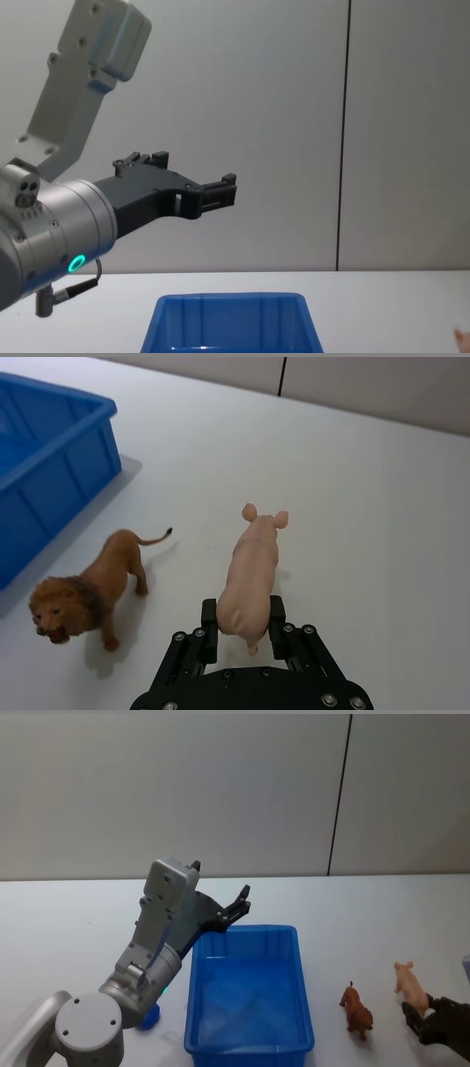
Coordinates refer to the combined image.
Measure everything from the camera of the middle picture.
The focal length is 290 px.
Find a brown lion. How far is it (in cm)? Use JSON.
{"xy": [94, 587], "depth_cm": 16.0}
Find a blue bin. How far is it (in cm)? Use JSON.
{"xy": [68, 439], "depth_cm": 22.7}
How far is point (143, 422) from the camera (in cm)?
37.9
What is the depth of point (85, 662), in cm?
18.7
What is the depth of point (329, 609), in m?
0.22
